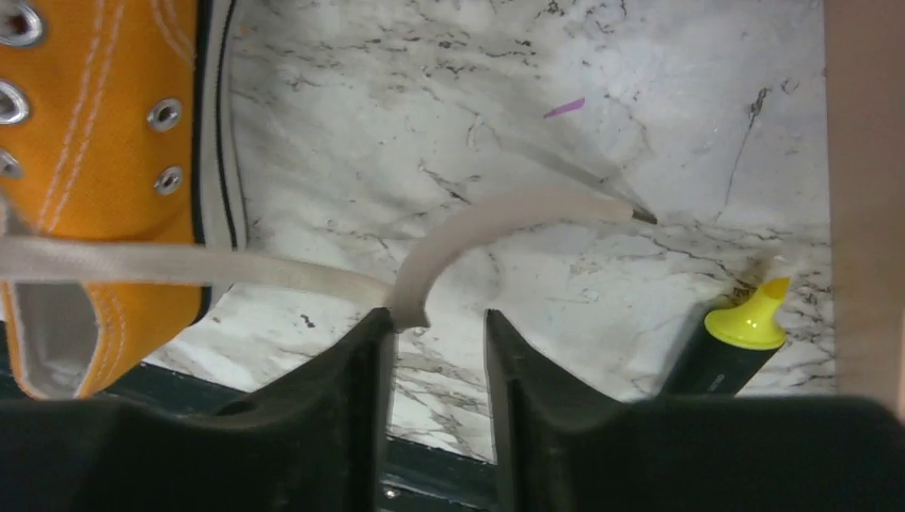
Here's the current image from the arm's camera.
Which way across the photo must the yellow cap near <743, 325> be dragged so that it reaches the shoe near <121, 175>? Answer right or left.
Left

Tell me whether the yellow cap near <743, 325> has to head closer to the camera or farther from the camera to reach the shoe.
Closer

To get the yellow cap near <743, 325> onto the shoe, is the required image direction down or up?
Up

